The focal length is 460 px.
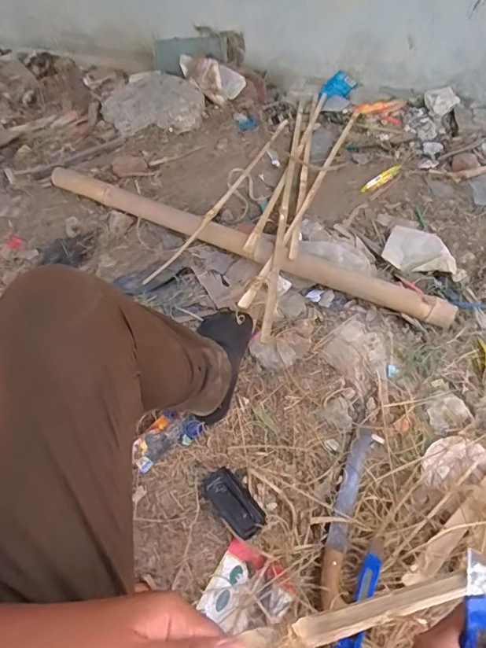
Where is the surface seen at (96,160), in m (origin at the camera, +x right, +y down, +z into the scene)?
(-0.389, -0.435, 1.210)

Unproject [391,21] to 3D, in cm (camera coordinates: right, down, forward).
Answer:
(38.8, -79.1, 119.3)

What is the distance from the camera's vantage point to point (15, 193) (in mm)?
1109

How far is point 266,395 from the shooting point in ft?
2.698

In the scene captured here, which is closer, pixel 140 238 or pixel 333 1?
pixel 140 238

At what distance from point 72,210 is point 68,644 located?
3.278ft

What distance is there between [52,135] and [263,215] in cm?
72.8

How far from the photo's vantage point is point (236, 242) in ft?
3.315

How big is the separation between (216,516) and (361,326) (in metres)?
0.444

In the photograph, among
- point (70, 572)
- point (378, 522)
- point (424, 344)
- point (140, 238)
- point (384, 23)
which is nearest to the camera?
point (70, 572)

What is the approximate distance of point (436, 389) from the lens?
31.93 inches

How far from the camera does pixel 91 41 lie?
1.506m

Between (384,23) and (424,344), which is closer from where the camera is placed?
(424,344)

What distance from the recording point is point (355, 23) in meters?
1.214

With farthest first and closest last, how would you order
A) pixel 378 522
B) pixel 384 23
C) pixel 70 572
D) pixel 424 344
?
1. pixel 384 23
2. pixel 424 344
3. pixel 378 522
4. pixel 70 572

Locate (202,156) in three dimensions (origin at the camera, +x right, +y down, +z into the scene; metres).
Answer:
(-0.106, -0.441, 1.198)

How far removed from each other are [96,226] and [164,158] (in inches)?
12.41

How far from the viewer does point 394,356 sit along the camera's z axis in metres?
0.853

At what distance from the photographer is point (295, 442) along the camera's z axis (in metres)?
0.776

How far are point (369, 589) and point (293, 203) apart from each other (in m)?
0.784

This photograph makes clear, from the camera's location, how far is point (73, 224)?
1057 mm

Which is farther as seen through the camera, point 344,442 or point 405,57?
point 405,57

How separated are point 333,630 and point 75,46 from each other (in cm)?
178.7
